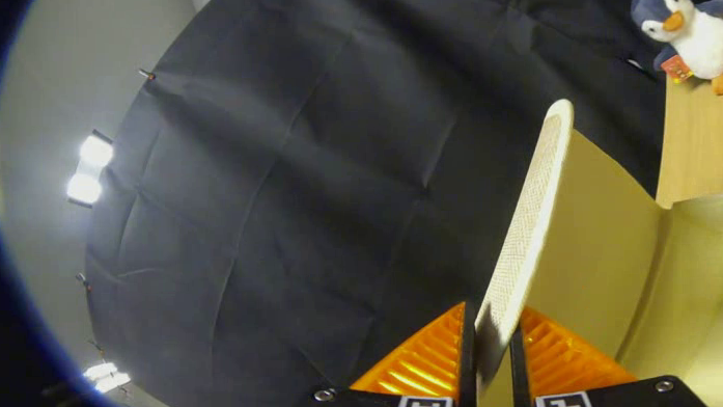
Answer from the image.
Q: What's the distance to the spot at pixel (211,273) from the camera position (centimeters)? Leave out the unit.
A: 84.2
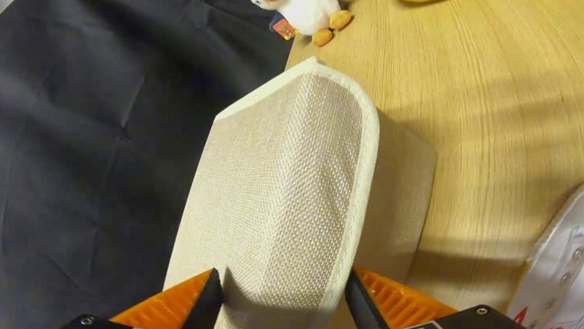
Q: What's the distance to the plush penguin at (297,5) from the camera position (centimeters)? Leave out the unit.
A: 42.8
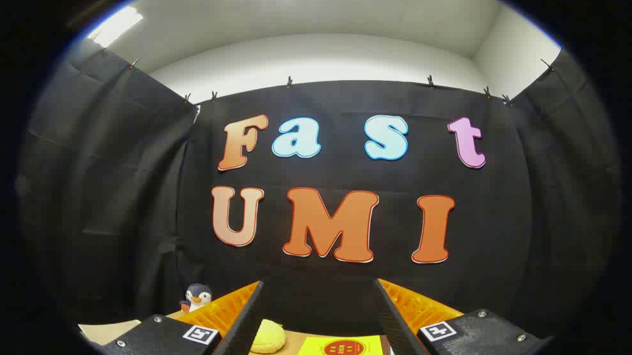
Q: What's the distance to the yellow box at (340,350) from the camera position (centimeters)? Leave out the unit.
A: 41.0
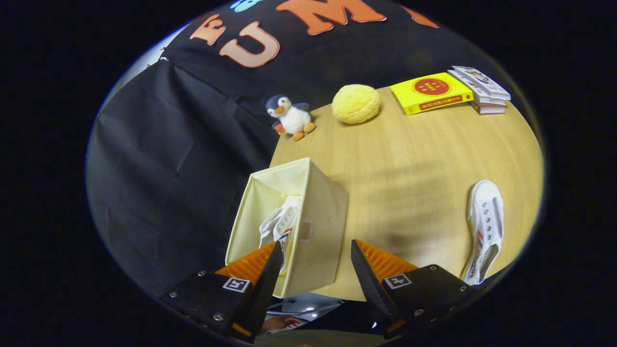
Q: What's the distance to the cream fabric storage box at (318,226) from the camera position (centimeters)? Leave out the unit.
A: 25.3
